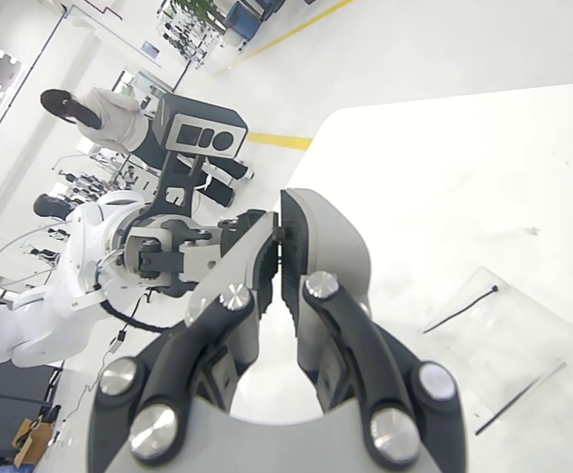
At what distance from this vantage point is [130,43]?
5512 millimetres

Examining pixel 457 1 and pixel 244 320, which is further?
pixel 457 1

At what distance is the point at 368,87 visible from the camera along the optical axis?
75.34 inches

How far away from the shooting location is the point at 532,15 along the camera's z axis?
4.061 feet

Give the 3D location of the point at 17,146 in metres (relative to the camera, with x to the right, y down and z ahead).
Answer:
(-4.914, -1.655, 5.478)

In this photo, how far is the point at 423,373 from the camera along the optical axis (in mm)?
72

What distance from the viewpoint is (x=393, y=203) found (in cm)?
48.5

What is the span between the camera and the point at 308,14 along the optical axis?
3416 mm

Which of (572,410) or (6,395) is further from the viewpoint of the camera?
(6,395)

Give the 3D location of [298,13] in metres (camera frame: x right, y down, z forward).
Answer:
(0.150, -2.785, 3.695)

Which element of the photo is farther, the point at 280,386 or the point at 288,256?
the point at 280,386

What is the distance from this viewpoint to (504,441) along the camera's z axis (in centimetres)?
28.6

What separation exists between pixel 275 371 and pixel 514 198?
0.41m

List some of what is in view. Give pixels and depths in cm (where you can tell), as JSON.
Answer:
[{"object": "smooth white tabletop", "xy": [505, 157], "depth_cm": 38.2}, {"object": "clear plastic sheet", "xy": [547, 332]}, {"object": "slim black zip tie", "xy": [460, 312]}]

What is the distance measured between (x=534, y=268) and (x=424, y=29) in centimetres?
194.6

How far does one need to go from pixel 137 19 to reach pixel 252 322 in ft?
23.52

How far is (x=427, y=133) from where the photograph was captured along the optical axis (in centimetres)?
49.2

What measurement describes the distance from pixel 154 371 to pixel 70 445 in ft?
13.72
